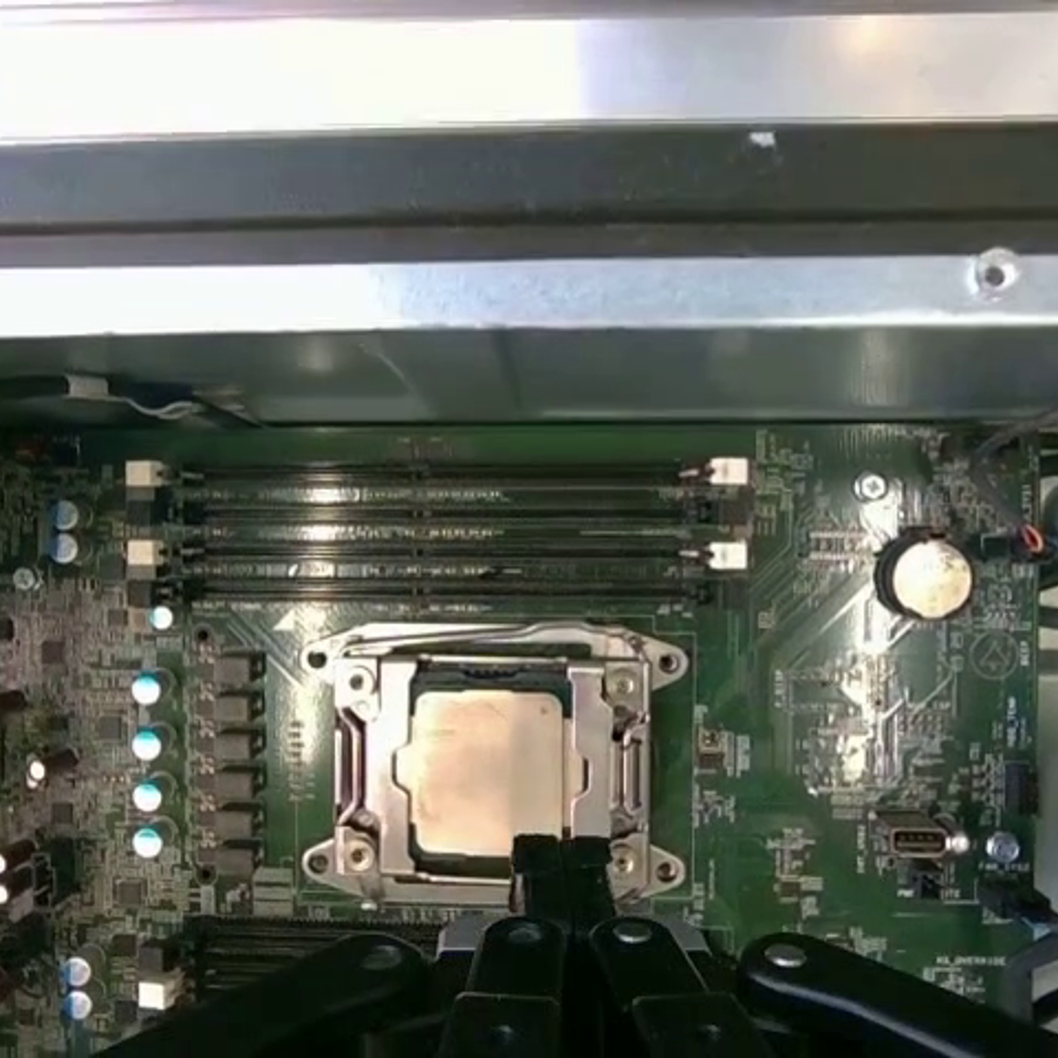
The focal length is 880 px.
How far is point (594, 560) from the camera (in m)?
0.231
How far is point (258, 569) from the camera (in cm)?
23.7
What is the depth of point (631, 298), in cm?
8.4
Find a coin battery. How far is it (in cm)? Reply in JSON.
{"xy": [922, 574], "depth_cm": 22.2}
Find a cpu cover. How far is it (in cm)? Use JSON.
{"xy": [360, 761], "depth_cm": 23.2}
